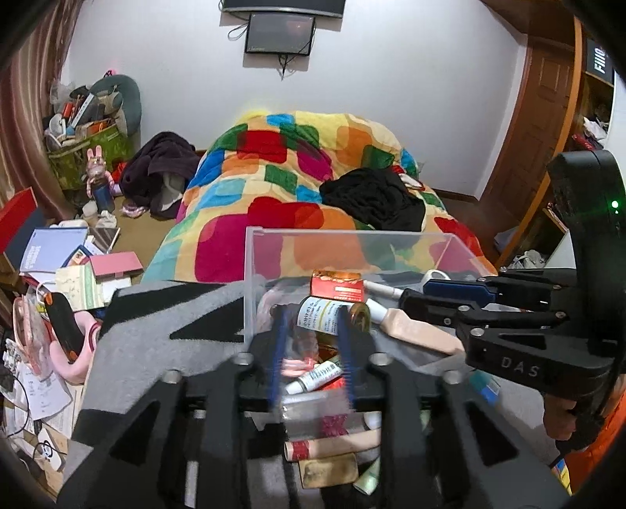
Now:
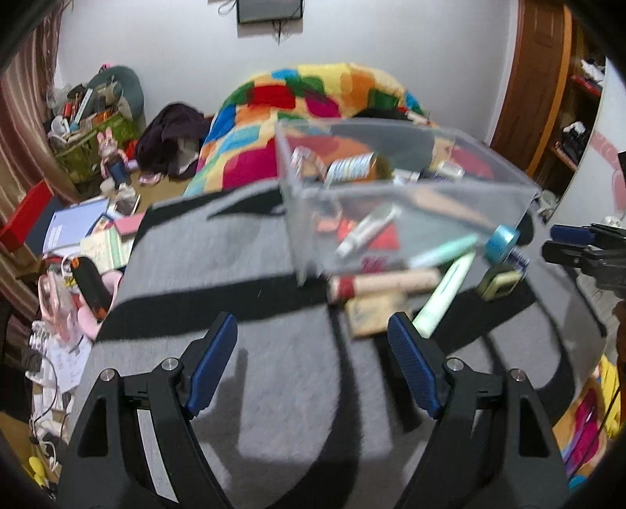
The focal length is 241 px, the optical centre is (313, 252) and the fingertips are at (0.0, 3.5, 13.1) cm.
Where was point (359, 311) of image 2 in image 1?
[311, 470]
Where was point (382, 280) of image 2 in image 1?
[335, 446]
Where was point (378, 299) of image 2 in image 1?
[330, 462]
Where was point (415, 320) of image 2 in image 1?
[359, 480]
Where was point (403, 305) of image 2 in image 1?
[353, 467]
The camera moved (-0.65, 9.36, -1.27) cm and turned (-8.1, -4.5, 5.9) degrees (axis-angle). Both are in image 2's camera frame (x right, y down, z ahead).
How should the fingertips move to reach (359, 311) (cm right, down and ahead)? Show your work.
Same point in image 1: (311, 470)
Lens distortion: too large to triangulate
Depth by eye ≈ 14.5 cm
Right of the camera = (x - centre x) · depth / focal length = (359 - 313) · 14.5 / 241 = 2.8 cm
Down from the camera = (y - centre y) · depth / focal length = (311 - 252) · 14.5 / 241 = 3.5 cm
Offset = (right, down, depth) - fingertips = (2.8, 3.5, 14.5) - (0.0, 3.5, 13.1) = (2.8, 0.0, 1.4) cm
Would the fingertips close on that exact spot? maybe
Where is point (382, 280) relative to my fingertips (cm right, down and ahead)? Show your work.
Same point in image 1: (335, 446)
Lens distortion: too large to triangulate
Depth by eye ≈ 15.5 cm
Right of the camera ≈ 4.6 cm
Down from the camera ≈ 1.8 cm
Offset = (right, down, depth) - fingertips = (4.6, 1.8, 15.5) - (0.0, 3.5, 13.1) = (4.6, -1.7, 2.4) cm
Would the fingertips close on that exact spot? no
